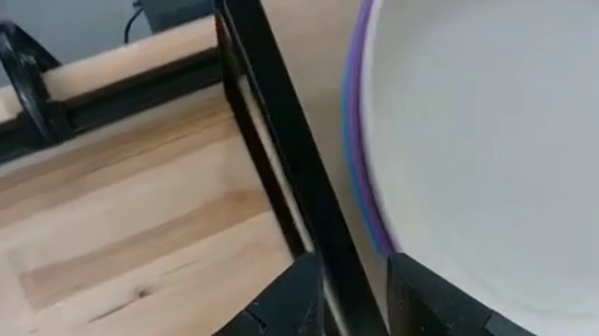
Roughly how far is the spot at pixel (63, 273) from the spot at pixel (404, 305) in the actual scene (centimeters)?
28.0 centimeters.
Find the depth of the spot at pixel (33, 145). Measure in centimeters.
28.8 centimeters.
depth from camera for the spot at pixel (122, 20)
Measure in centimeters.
115.9 centimeters.
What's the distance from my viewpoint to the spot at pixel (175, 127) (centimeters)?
32.2 centimeters.
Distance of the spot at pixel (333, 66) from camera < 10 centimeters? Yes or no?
No.
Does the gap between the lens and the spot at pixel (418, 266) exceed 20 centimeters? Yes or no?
No.
